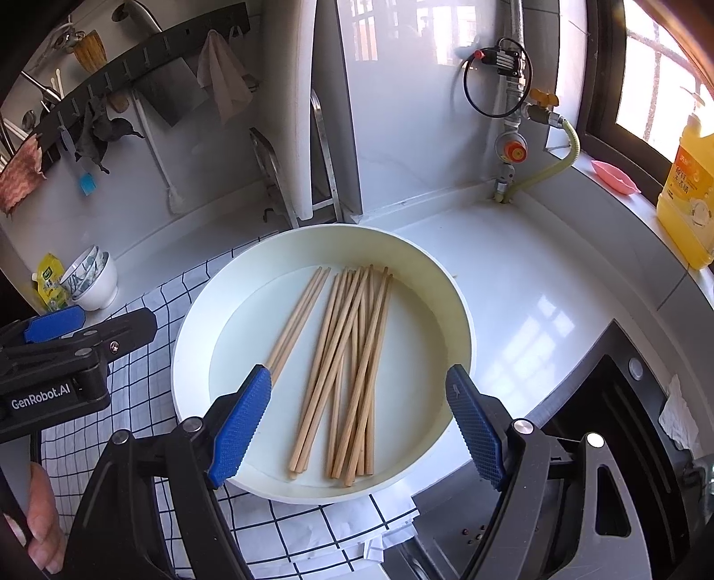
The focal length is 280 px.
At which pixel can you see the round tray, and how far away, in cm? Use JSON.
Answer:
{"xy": [460, 321], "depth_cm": 24.0}

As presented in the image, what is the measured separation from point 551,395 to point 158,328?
55.7cm

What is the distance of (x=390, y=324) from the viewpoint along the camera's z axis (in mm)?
295

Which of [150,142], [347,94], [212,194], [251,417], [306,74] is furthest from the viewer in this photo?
[212,194]

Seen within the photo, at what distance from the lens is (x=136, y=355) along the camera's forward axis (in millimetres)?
325

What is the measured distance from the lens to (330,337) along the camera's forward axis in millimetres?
285

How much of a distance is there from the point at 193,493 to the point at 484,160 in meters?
0.552

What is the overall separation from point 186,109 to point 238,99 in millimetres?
122

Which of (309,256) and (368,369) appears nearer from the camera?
(368,369)

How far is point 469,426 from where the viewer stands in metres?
0.085

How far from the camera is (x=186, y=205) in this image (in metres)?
0.467

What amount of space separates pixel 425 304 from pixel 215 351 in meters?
0.253

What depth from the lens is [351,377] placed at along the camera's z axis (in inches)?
10.18

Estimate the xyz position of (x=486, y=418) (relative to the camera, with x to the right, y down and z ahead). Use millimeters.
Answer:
(40, 36, 75)

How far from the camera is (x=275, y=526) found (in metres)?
0.190

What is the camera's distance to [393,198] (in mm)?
393

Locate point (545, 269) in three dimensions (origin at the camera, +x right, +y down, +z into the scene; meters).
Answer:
(0.292, -0.055, 0.355)

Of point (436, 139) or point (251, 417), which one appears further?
point (436, 139)
